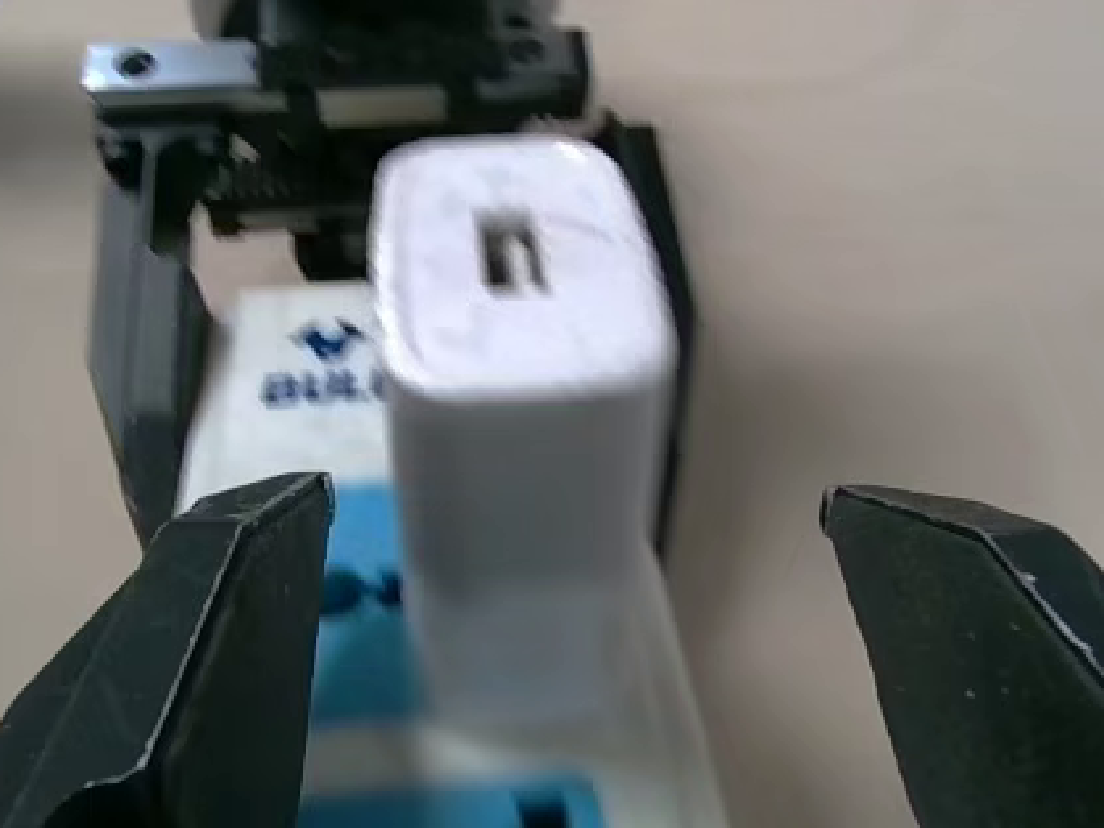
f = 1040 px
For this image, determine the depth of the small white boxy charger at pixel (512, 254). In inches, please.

4.0 in

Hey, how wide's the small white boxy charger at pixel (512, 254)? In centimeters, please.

2.4 cm

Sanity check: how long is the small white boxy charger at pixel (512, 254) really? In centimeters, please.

6.1 cm

